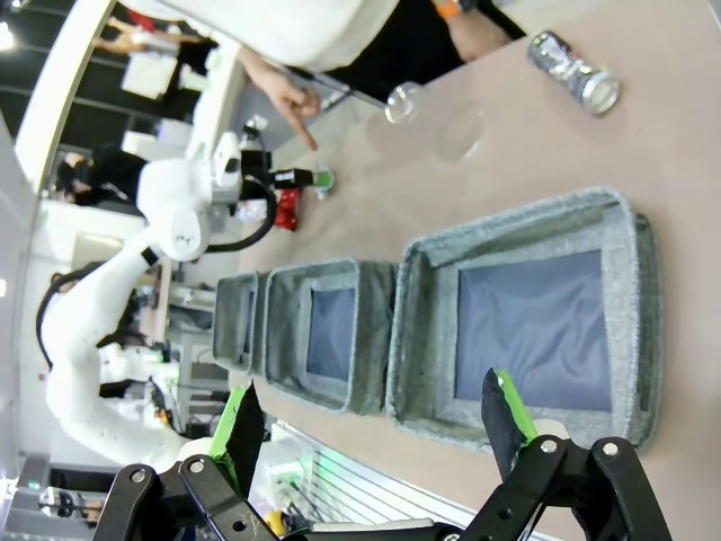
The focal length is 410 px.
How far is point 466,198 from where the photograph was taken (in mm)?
515

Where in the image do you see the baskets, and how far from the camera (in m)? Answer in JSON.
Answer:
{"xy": [631, 259], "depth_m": 0.259}

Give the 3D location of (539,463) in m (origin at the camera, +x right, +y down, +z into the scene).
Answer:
(0.045, 0.046, 0.088)

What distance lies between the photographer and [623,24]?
0.332 meters

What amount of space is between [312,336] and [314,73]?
19.92 inches

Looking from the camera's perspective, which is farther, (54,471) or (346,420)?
(54,471)

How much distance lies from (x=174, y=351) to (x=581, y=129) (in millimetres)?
2627

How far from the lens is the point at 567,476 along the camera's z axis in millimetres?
89

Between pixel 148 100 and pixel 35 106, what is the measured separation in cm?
167.7

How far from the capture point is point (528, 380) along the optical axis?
39.7 cm

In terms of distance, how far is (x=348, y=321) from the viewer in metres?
0.679

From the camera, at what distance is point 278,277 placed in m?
0.772

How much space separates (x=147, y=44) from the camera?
387.2 cm

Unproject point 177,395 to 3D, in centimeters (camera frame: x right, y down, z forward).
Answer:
(-109.9, 70.6, 229.5)

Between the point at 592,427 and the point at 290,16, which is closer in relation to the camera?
the point at 592,427

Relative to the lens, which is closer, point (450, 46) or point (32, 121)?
point (450, 46)

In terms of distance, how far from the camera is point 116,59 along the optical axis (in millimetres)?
4443

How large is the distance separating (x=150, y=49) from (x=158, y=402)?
4.060 metres
